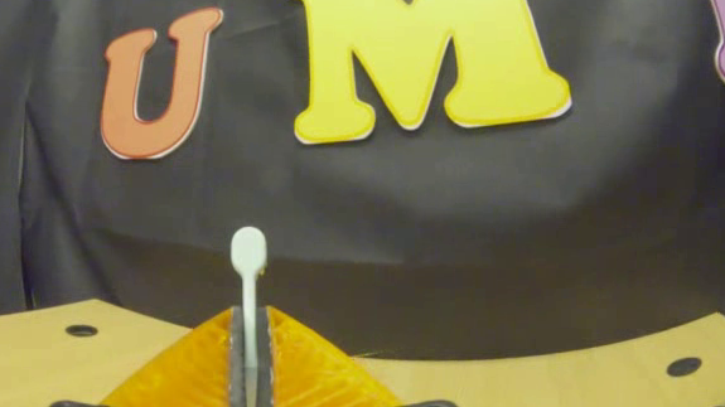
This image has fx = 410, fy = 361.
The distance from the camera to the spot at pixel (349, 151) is 20.7 inches.
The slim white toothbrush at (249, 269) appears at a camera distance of 6.3 inches.
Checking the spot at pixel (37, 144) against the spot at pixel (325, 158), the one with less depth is the spot at pixel (325, 158).
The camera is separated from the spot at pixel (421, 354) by 20.0 inches.
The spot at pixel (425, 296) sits 19.6 inches from the camera.
